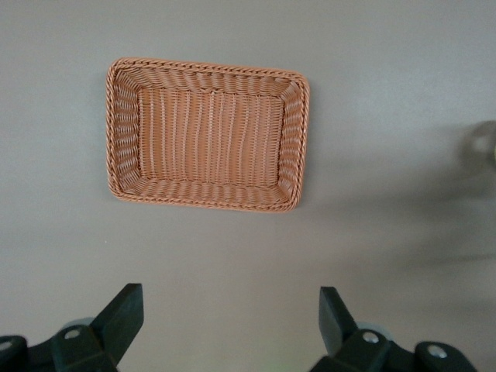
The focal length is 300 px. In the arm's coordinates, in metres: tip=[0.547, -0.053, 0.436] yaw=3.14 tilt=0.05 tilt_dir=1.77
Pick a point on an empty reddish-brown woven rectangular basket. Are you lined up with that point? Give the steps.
Empty reddish-brown woven rectangular basket: pixel (208, 134)
Going straight down, the gripper lands at: (243, 193)
Error right in the image: about -0.065 m
Error up in the image: about 0.113 m
Image right, in the arm's axes = (cos(yaw), sin(yaw)) = (cos(3.14), sin(3.14)) = (-1.000, 0.002)
Image up, in the arm's axes = (-sin(yaw), cos(yaw)) = (-0.002, -1.000)
Move = error right * image right + error up * image up = -0.065 * (-1.000, 0.002) + 0.113 * (-0.002, -1.000) = (0.065, -0.113) m
Target = tip + move = (0.547, -0.053) + (0.065, -0.113) = (0.612, -0.166) m
Distance to move = sqrt(0.065^2 + (-0.113)^2) = 0.130 m
Lined up (within 0.02 m)? 0.130 >= 0.02, so no
